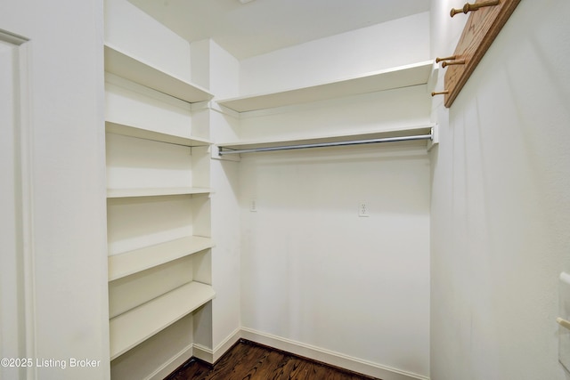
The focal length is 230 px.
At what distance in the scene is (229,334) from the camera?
218 cm

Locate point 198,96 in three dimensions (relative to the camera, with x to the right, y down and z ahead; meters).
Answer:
(-0.72, -0.78, 1.90)

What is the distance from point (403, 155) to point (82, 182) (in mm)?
1894

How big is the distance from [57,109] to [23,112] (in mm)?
114

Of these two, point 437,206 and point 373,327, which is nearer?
point 437,206

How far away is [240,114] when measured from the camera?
2301 millimetres

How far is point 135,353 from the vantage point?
1.65 metres

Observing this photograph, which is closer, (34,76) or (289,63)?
(34,76)

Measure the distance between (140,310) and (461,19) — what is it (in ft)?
7.91

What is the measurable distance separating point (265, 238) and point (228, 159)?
0.84 meters

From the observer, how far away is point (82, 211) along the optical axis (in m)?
0.83

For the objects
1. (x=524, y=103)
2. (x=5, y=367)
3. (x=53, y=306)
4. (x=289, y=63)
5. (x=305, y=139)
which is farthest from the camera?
(x=289, y=63)

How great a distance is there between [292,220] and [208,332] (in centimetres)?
122

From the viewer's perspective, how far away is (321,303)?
2.04 metres

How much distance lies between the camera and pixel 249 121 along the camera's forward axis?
2.27 meters

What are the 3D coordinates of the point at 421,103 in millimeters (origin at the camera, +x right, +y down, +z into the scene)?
(1008, -637, 1683)

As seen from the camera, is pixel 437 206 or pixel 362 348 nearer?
pixel 437 206

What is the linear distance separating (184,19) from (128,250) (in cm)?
176

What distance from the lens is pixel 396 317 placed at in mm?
1785

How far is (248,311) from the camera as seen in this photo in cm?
231

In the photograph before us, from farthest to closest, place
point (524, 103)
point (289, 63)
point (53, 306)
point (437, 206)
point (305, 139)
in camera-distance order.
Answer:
1. point (289, 63)
2. point (305, 139)
3. point (437, 206)
4. point (53, 306)
5. point (524, 103)

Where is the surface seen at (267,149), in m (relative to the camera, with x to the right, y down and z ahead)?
(-0.14, -0.33, 1.85)

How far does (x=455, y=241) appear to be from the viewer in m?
1.02
